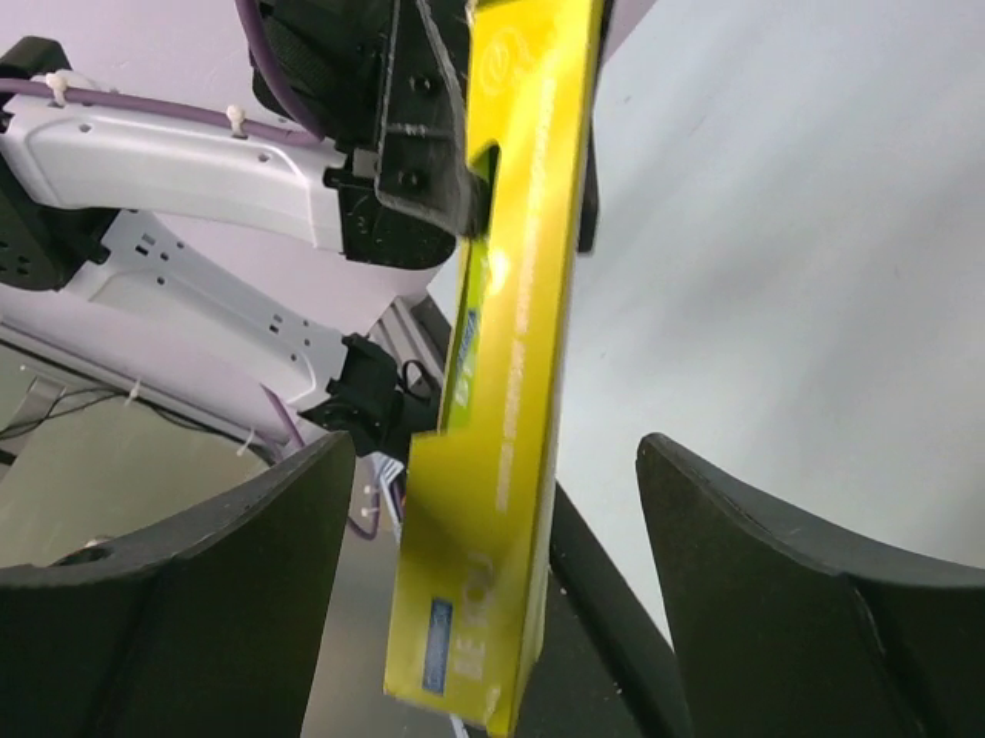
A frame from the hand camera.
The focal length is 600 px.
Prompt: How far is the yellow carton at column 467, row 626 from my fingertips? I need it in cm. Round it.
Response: 4 centimetres.

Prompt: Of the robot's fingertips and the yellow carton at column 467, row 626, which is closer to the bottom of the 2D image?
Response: The yellow carton at column 467, row 626.

